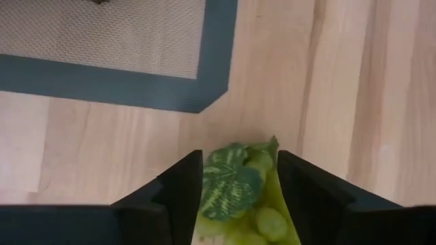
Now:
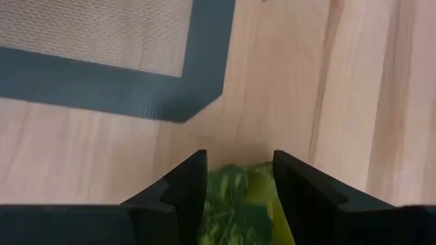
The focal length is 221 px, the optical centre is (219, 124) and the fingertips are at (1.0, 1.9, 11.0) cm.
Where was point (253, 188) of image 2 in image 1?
[250, 158]
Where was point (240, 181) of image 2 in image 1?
[240, 153]
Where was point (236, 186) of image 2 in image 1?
[238, 156]
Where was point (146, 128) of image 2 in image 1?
[171, 118]
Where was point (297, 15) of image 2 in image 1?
[286, 26]
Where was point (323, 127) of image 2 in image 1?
[310, 114]
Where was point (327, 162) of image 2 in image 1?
[314, 141]
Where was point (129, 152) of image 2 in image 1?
[159, 135]
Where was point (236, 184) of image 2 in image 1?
[237, 155]
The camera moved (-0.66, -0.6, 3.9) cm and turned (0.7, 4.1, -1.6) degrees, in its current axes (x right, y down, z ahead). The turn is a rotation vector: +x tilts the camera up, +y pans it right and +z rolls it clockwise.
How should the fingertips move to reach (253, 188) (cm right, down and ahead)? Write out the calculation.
In image 1: (250, 158)
Lens distortion: small
With the camera's turn undone = (250, 158) rotated by (-0.7, -4.1, 1.6) degrees = (233, 161)
Disparity in y = 161 - 188 = -27 px
Pixels from centre = 161 - 124 = 37 px
Depth = (focal length * move down - pixels from centre * move ahead) / disparity = (221 * (-0.6) - 37 * 3.9) / (-27) = (-132.6 - 144.3) / (-27) = -276.9 / (-27) = 10.3 cm
Right of the camera = (x - centre x) * depth / focal length = (253 - 219) * 10.3 / 221 = 1.6 cm
Down from the camera = (y - centre y) * depth / focal length = (188 - 124) * 10.3 / 221 = 3.0 cm
From the fingertips = (right, down, depth) - fingertips = (1.6, 3.0, 10.3) - (1.0, 1.9, 11.0) = (0.6, 1.1, -0.7) cm
Between the fingers? yes
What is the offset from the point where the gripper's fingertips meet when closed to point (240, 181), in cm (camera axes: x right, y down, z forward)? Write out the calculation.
In image 1: (240, 153)
Lens distortion: small
With the camera's turn undone = (240, 153) rotated by (-0.7, -4.1, 1.6) degrees = (223, 156)
Disparity in y = 156 - 181 = -25 px
Pixels from centre = 156 - 124 = 32 px
Depth = (focal length * move down - pixels from centre * move ahead) / disparity = (221 * (-0.6) - 32 * 3.9) / (-25) = (-132.6 - 124.8) / (-25) = -257.4 / (-25) = 10.3 cm
Right of the camera = (x - centre x) * depth / focal length = (240 - 219) * 10.3 / 221 = 1.0 cm
Down from the camera = (y - centre y) * depth / focal length = (181 - 124) * 10.3 / 221 = 2.7 cm
From the fingertips = (right, down, depth) - fingertips = (1.0, 2.7, 10.3) - (1.0, 1.9, 11.0) = (0.0, 0.8, -0.7) cm
Between the fingers? yes
